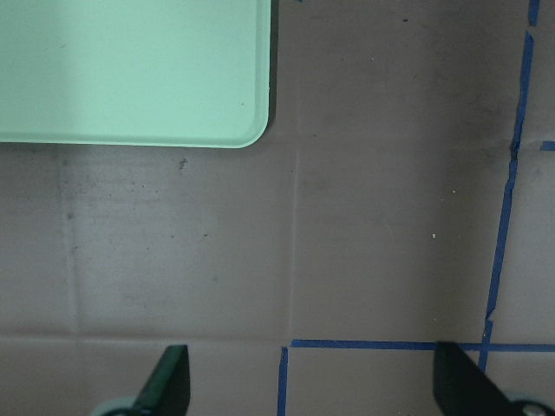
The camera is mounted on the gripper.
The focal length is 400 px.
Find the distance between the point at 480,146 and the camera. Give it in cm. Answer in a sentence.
In camera coordinates, the point at 480,146 has a depth of 42.1 centimetres.

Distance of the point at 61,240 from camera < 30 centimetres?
No

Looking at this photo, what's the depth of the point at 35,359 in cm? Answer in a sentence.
The point at 35,359 appears at a camera distance of 46.7 centimetres.

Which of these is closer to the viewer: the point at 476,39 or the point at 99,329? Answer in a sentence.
From the camera's viewpoint, the closer of the point at 476,39 and the point at 99,329 is the point at 476,39.

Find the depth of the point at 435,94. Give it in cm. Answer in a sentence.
The z-distance from the camera to the point at 435,94 is 41.0 centimetres.

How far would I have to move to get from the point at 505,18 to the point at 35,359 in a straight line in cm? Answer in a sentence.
In the real scene, the point at 505,18 and the point at 35,359 are separated by 62.9 centimetres, point to point.

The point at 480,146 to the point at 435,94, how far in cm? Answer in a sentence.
A straight line from the point at 480,146 to the point at 435,94 would be 7.4 centimetres long.

